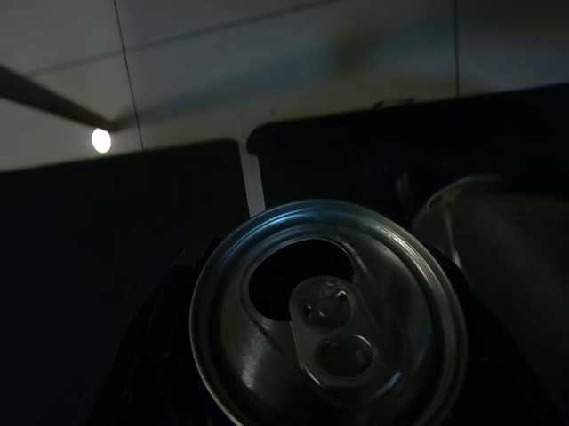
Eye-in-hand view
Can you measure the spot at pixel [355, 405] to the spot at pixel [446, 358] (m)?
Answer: Estimated: 0.020 m.
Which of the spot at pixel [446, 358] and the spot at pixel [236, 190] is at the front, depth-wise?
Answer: I'd say the spot at pixel [446, 358].
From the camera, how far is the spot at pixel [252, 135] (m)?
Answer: I'd estimate 0.564 m.
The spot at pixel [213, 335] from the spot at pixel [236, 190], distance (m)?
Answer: 0.494 m
